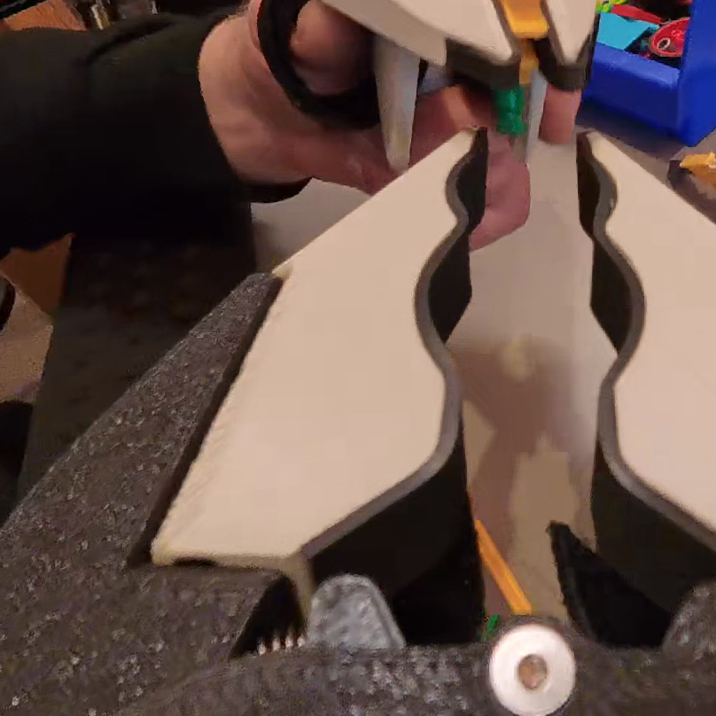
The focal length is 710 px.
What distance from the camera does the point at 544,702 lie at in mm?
56

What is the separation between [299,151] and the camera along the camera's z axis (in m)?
0.281

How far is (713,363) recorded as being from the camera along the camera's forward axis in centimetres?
7.6

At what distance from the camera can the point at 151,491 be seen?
0.257ft

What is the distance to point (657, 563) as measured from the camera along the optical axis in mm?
73

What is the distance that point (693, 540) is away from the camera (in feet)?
0.215

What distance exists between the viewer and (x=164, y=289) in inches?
15.27

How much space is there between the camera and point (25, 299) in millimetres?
1880
